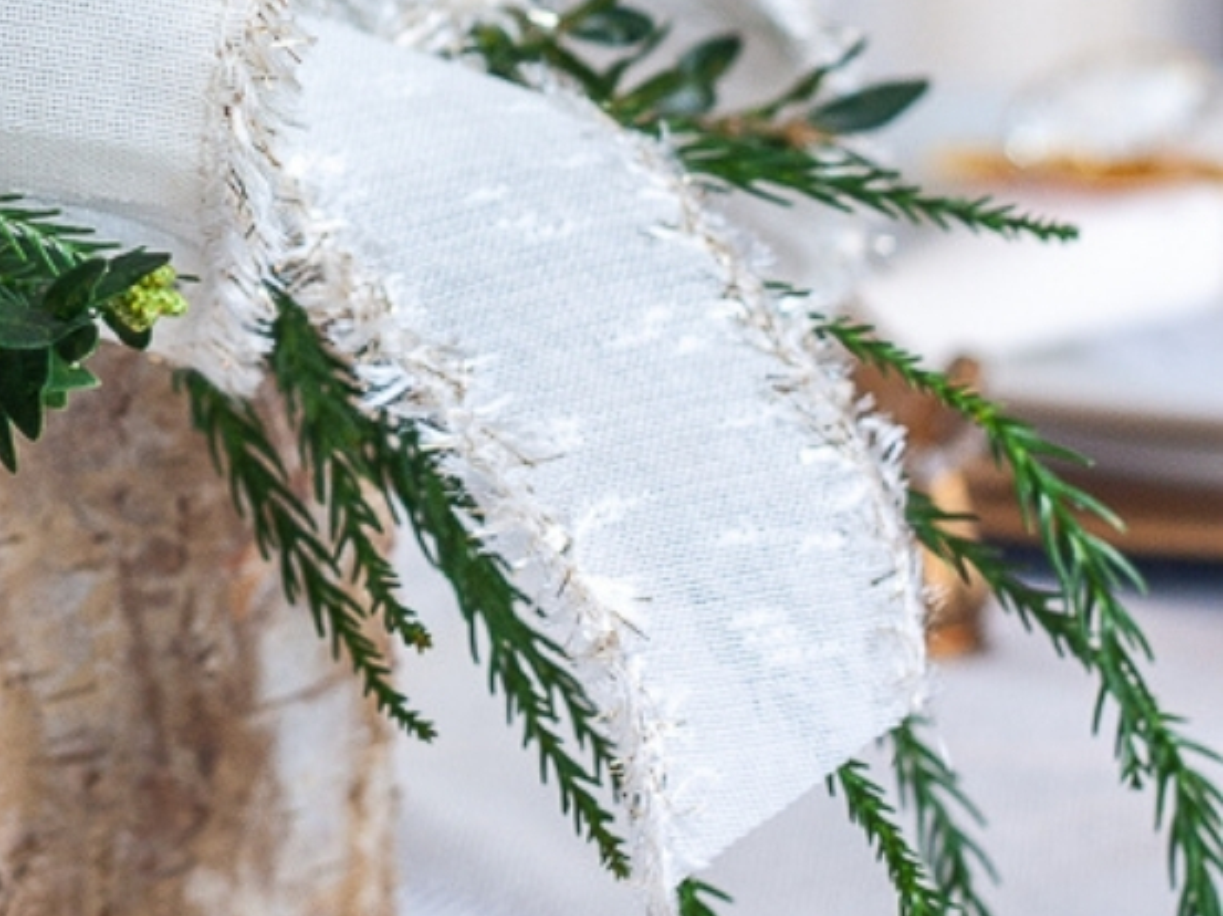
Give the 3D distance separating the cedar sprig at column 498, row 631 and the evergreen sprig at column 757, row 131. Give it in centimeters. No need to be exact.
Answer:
12 cm
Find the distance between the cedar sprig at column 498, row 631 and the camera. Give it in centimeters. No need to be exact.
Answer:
71 cm
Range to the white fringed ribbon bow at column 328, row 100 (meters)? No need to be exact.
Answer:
0.70 m
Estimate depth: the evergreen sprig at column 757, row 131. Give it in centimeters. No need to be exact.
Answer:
80 cm
